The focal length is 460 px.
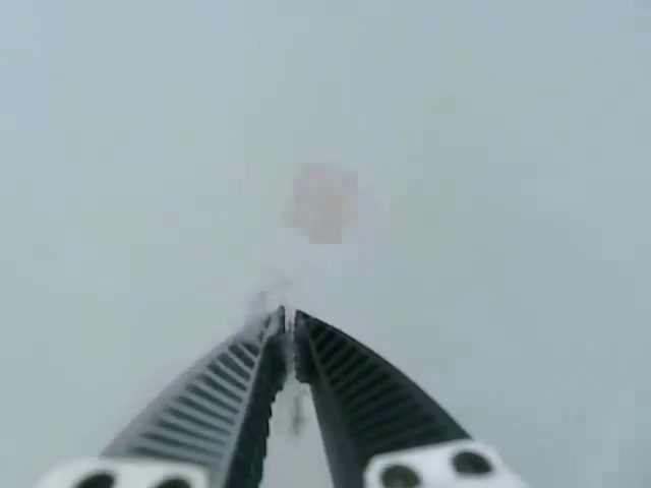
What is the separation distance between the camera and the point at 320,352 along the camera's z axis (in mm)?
110

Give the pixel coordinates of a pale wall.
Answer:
(458,151)

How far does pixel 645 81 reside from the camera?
1.034 feet

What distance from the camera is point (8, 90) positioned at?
23.8 cm
